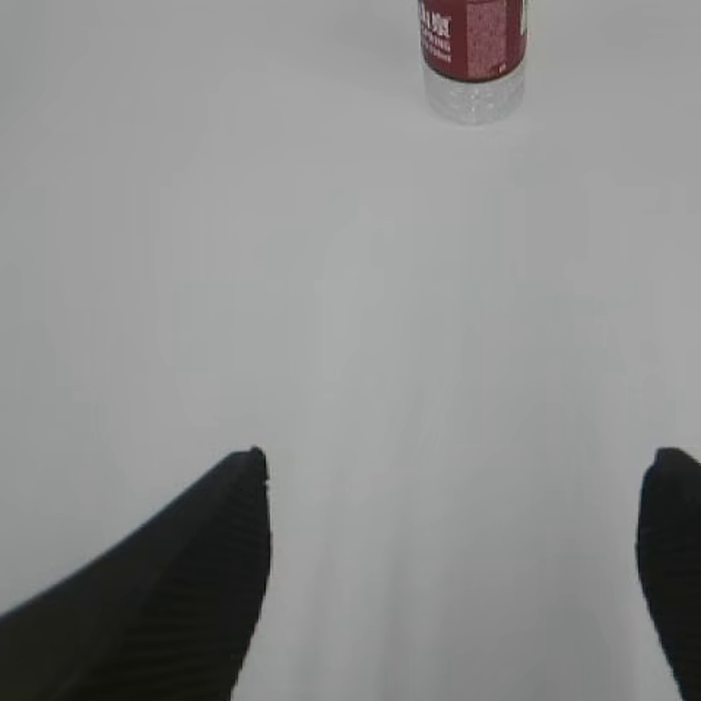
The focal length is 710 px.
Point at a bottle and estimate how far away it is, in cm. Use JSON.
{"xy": [473, 40], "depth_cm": 40.1}
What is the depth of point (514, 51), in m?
0.420
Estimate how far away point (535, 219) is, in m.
0.412
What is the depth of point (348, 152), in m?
0.446
